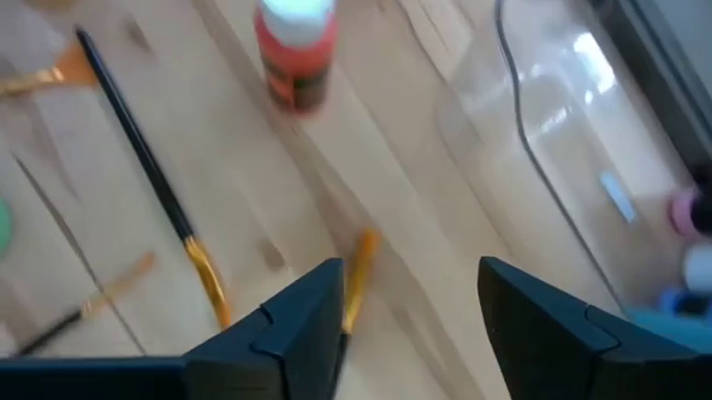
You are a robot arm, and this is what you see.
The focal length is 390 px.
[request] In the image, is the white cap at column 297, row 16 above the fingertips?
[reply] Yes.
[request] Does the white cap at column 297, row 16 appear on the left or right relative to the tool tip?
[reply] left
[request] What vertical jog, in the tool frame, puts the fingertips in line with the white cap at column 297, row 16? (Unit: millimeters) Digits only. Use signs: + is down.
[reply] -71
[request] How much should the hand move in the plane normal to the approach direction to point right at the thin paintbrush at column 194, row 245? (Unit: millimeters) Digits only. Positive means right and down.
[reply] [-114, 37]
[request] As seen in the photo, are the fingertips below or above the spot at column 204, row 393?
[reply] Above.
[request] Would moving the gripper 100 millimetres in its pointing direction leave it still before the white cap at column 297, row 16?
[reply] No.
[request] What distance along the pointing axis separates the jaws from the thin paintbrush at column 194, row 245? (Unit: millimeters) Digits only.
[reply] 96
